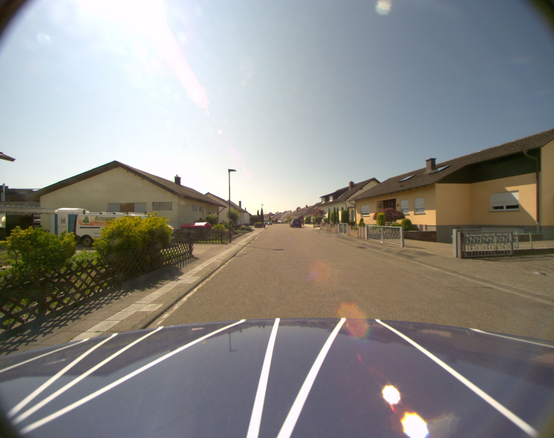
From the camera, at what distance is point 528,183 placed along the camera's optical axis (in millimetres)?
12074

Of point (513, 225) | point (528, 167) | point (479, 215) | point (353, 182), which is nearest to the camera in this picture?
point (528, 167)

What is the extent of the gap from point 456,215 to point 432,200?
7.27ft

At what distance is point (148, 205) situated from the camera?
16.7 metres

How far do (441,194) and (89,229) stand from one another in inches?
934

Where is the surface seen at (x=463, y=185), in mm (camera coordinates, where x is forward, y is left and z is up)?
(15167, -14422, 2735)

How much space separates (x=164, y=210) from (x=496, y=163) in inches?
1013

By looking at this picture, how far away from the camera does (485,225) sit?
47.1 ft

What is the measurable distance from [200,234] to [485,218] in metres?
20.7

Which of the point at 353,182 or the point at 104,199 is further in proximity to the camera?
the point at 353,182

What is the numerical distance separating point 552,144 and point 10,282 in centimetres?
2453

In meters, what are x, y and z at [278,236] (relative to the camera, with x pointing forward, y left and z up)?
(19.60, -0.08, -1.50)

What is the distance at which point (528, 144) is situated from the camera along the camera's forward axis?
1230 centimetres

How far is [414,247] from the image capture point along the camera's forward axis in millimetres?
10418

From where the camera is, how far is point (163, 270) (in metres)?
6.39

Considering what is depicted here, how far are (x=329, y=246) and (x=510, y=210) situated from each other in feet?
41.5

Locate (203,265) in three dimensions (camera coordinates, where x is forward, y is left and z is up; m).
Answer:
(7.47, 2.88, -1.68)

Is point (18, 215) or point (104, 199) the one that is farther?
point (104, 199)

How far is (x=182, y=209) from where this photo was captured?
17650 millimetres

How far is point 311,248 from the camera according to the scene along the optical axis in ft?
36.3

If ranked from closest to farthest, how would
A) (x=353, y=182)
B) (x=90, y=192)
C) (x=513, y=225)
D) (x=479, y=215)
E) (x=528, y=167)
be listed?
(x=528, y=167) → (x=513, y=225) → (x=479, y=215) → (x=90, y=192) → (x=353, y=182)

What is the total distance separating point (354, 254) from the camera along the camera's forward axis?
9.11 metres

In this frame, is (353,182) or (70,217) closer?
(70,217)
